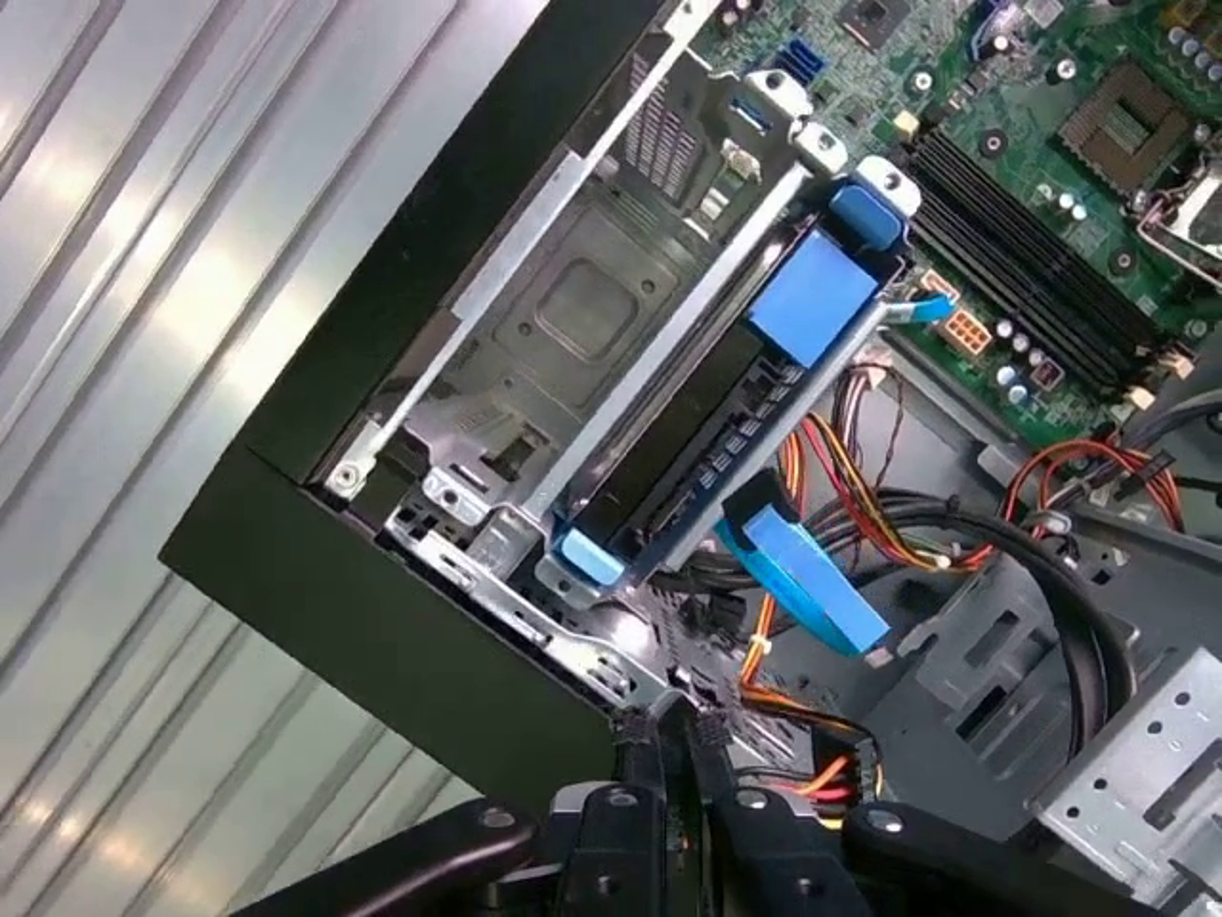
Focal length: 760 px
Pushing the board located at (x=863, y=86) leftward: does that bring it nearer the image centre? Yes.
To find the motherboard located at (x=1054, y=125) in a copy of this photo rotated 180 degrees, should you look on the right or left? Left.
